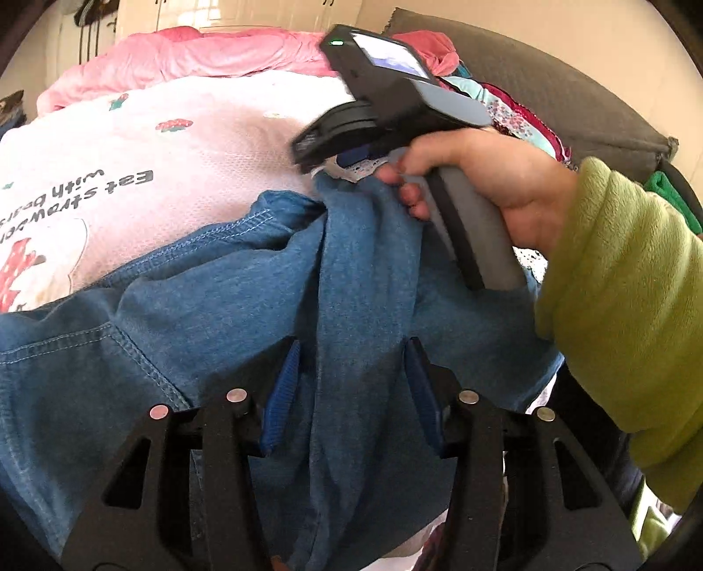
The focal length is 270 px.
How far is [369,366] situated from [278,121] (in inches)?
13.74

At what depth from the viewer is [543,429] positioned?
52mm

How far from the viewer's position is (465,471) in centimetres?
4.5

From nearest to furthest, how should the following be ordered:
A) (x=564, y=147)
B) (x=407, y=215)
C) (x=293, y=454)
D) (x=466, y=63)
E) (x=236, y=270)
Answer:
(x=293, y=454), (x=236, y=270), (x=407, y=215), (x=564, y=147), (x=466, y=63)

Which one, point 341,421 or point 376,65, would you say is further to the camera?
point 376,65

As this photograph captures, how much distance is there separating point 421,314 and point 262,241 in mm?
93

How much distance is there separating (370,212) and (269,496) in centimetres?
16.3

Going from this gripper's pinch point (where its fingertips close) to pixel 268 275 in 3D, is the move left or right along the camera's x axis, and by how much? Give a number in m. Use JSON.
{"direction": "left", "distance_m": 0.036}

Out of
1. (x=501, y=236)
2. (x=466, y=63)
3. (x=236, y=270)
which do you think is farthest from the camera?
(x=466, y=63)

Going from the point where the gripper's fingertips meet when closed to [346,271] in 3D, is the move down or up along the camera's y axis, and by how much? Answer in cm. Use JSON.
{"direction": "up", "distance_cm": 3.9}

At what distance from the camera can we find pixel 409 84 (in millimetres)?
107

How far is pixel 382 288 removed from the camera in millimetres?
136

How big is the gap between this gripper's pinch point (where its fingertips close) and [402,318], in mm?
30

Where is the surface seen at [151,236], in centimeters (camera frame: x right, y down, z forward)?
(-13.8, -3.0, 14.9)

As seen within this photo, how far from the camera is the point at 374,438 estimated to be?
0.321 feet

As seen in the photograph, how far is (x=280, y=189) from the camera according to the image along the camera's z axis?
0.715 feet

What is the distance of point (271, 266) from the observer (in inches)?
4.59

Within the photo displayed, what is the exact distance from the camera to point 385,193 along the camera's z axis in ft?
0.596

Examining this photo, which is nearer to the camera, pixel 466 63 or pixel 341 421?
pixel 341 421

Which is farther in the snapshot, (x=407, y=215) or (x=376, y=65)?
(x=407, y=215)

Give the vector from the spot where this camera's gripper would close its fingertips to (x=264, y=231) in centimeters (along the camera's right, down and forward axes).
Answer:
(-4.5, -6.0, 0.4)

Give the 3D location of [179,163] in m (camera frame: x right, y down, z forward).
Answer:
(-0.168, -0.114, 0.208)

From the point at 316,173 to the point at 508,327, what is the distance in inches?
7.85

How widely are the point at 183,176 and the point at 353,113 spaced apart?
0.544 ft

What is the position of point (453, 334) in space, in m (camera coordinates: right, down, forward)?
(0.057, 0.031, 0.142)

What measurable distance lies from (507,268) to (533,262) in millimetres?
135

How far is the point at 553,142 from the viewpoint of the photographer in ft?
2.573
